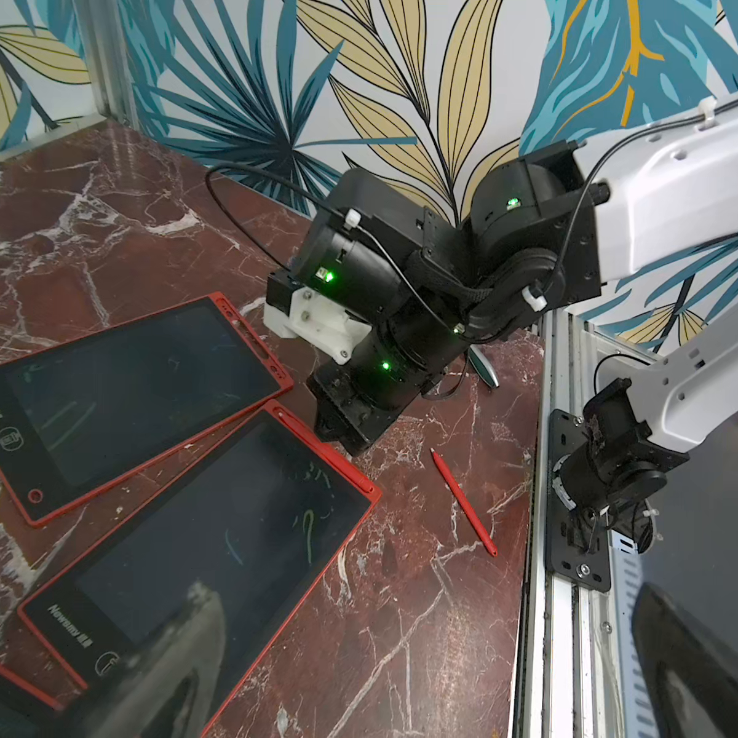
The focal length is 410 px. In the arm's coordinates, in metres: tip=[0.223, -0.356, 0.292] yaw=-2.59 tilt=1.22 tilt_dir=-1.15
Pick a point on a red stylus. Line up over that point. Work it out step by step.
Red stylus: at (462, 500)
Spot straight below the gripper: (294, 707)
Offset right in the picture ≈ 0.137 m
Offset up in the picture ≈ 0.161 m
Picture right, in the arm's axes = (cos(yaw), sin(yaw)) = (cos(-2.59), sin(-2.59)) = (-0.852, -0.524)
Picture up, in the arm's axes = (-sin(yaw), cos(yaw)) = (0.524, -0.852)
Move = offset right × picture right + offset up × picture up = 0.137 × (-0.852, -0.524) + 0.161 × (0.524, -0.852) = (-0.032, -0.209) m
Target = tip + move = (0.223, -0.356) + (-0.032, -0.209) = (0.191, -0.565) m
Length of the move = √((-0.032)² + (-0.209)²) = 0.211 m
Lined up already (within 0.02 m)? 0.211 ≥ 0.02, so no
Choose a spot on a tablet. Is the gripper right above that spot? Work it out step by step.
Tablet: at (81, 411)
Spot straight below the gripper: (294, 707)
Offset right in the picture ≈ -0.216 m
Offset up in the picture ≈ 0.183 m
Picture right, in the arm's axes = (cos(yaw), sin(yaw)) = (cos(-2.59), sin(-2.59)) = (-0.852, -0.524)
Picture up, in the arm's axes = (-sin(yaw), cos(yaw)) = (0.524, -0.852)
Move = offset right × picture right + offset up × picture up = -0.216 × (-0.852, -0.524) + 0.183 × (0.524, -0.852) = (0.280, -0.043) m
Target = tip + move = (0.223, -0.356) + (0.280, -0.043) = (0.503, -0.399) m
Length of the move = √(0.280² + (-0.043)²) = 0.283 m
Lined up (within 0.02 m)? 0.283 ≥ 0.02, so no
